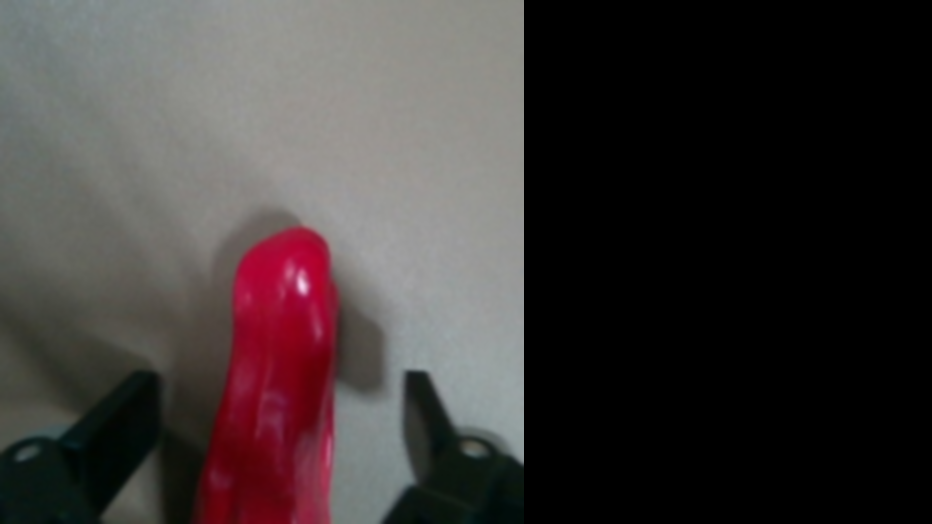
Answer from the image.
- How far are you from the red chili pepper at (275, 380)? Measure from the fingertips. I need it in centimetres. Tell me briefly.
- About 4.4 centimeters.
